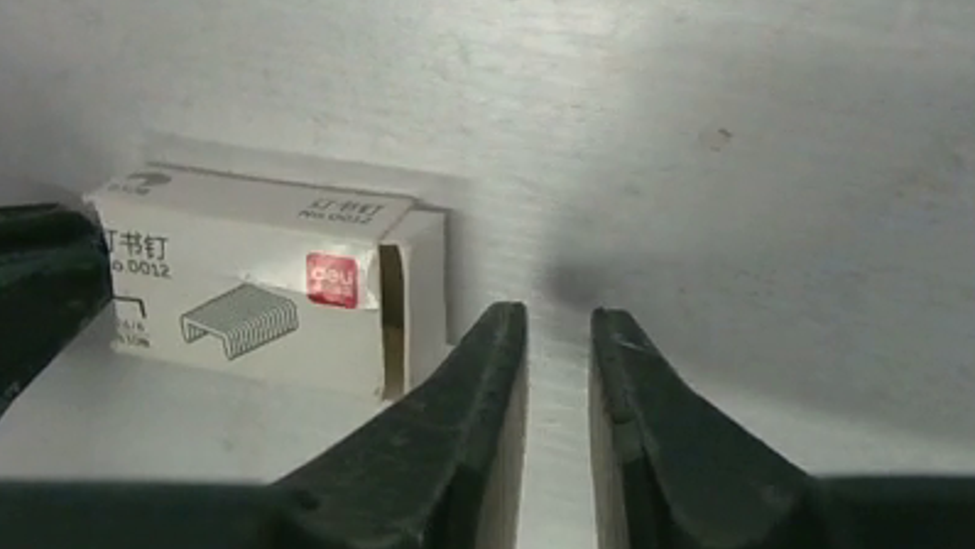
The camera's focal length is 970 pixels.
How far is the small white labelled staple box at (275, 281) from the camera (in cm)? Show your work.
Physical size ≈ 5.6 cm
Opposite edges: (110, 260), (445, 304)
Size in the image = √((445 - 110)² + (304 - 260)²) = 338 px
Depth = focal length · physical size / size in the image = 970 · 5.6 / 338 = 16.1 cm
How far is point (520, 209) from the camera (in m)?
0.155
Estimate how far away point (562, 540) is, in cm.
18.4
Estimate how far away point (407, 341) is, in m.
0.155
